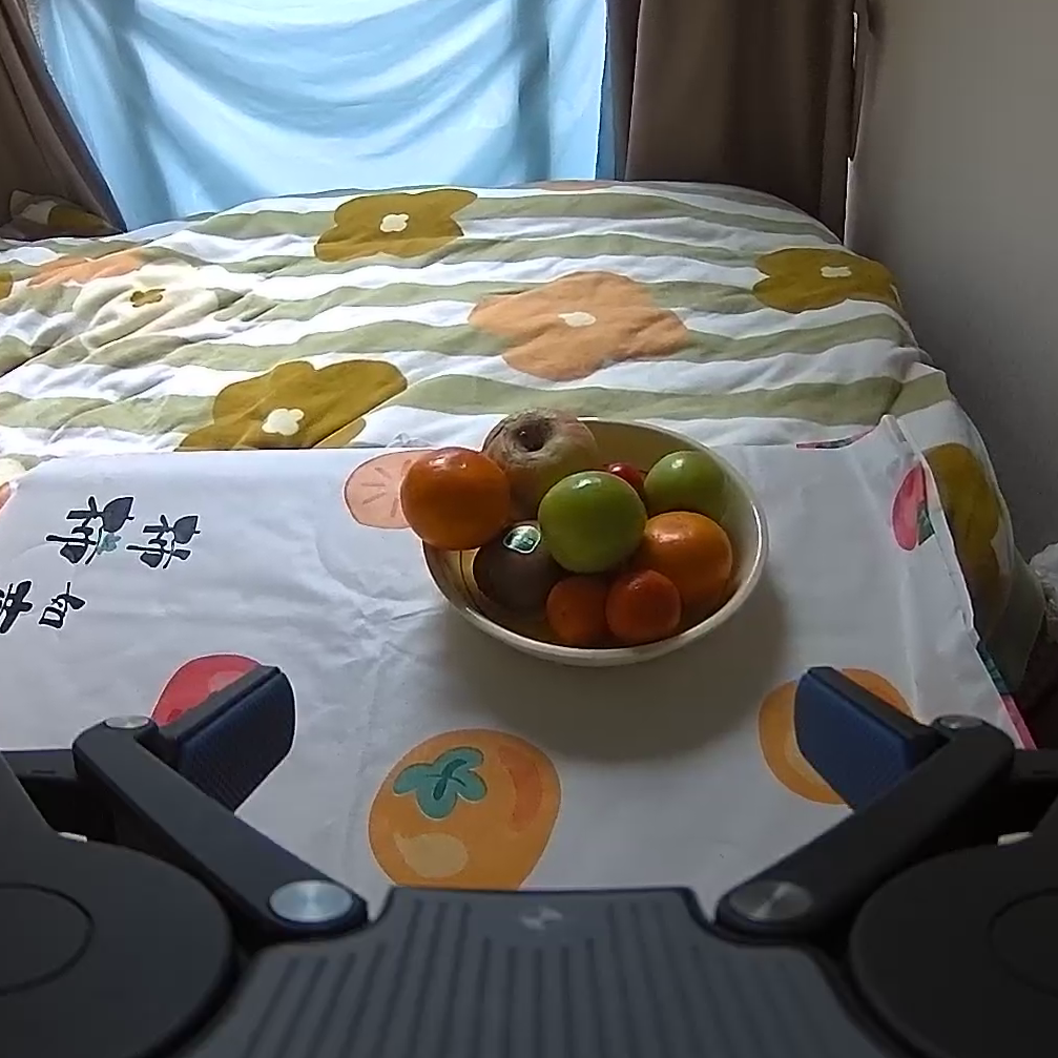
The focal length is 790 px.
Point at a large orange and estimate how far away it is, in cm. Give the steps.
Position in the image: (455, 496)
Endpoints: (400, 508), (510, 490)
Size in the image = sqrt((510 - 400)^2 + (508 - 490)^2) = 111 px
Actual size: about 6.2 cm
Distance from the camera = focal length * actual size / size in the image = 790 * 6.2 / 111 = 44.1 cm
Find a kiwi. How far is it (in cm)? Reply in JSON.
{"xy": [514, 567], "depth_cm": 42.9}
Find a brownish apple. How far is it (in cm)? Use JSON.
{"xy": [536, 444], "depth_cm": 47.8}
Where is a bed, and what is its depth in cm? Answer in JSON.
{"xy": [423, 315], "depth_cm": 109.0}
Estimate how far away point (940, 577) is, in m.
0.410
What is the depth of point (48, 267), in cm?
126.6
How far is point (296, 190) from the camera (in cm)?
169.7
